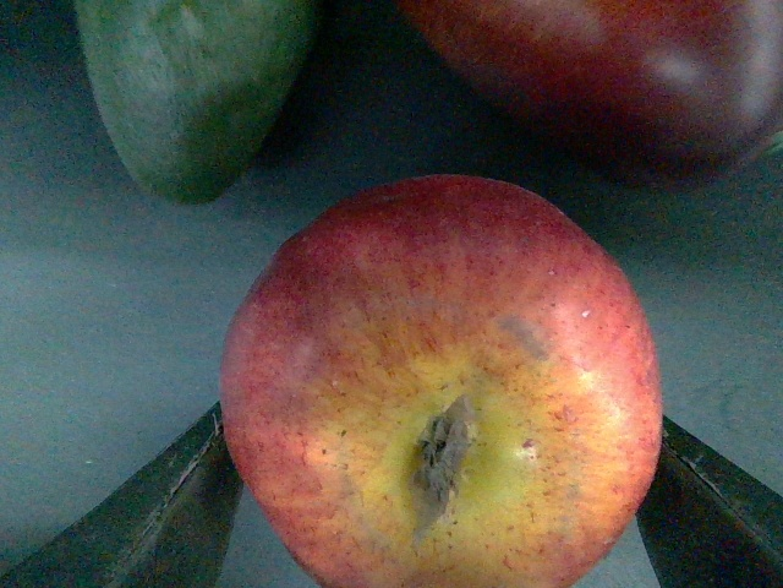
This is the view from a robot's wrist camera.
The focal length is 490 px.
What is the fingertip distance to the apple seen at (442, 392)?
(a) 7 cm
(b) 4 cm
b
